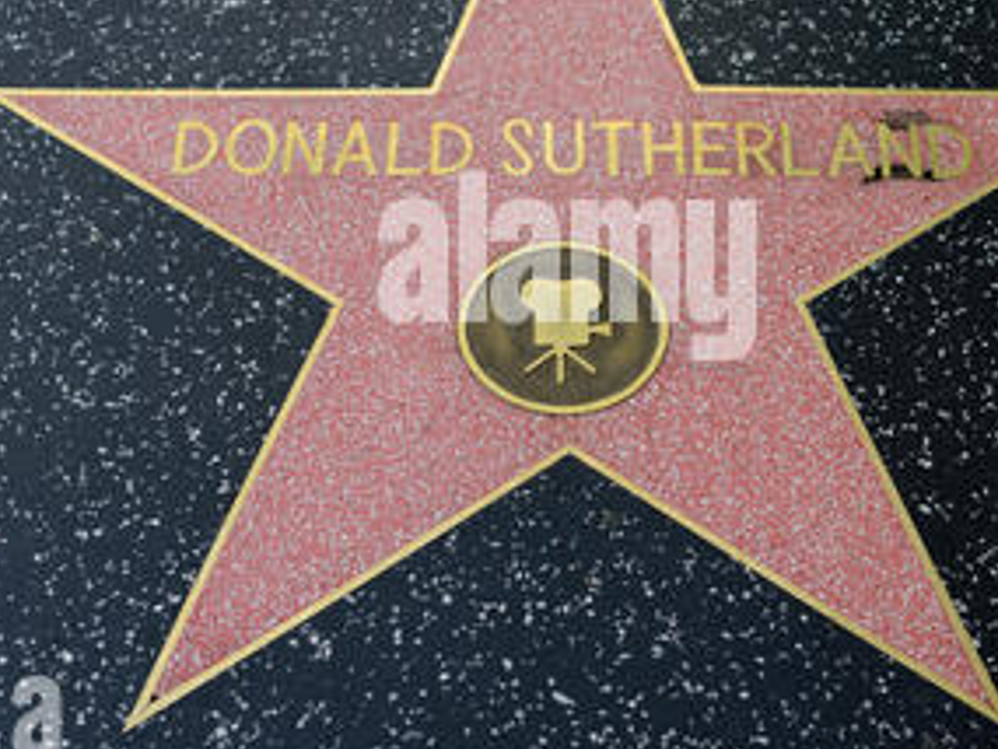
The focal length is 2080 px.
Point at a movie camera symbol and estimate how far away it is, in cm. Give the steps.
Location: (562, 320)
Endpoints: (558, 281), (562, 383)
Size in the image = sqrt((562 - 558)^2 + (383 - 281)^2) = 102 px
True size ≈ 7.4 cm
Depth = focal length * true size / size in the image = 2080 * 7.4 / 102 = 150.9 cm
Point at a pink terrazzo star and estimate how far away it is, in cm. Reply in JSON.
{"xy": [674, 432], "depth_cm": 149.2}
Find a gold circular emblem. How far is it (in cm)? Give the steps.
Location: (562, 327)
Endpoints: (460, 323), (667, 330)
Size in the image = sqrt((667 - 460)^2 + (330 - 323)^2) = 207 px
True size ≈ 15.1 cm
Depth = focal length * true size / size in the image = 2080 * 15.1 / 207 = 151.7 cm
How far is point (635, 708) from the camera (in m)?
1.415
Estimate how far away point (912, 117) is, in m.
1.594
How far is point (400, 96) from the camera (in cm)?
160.5
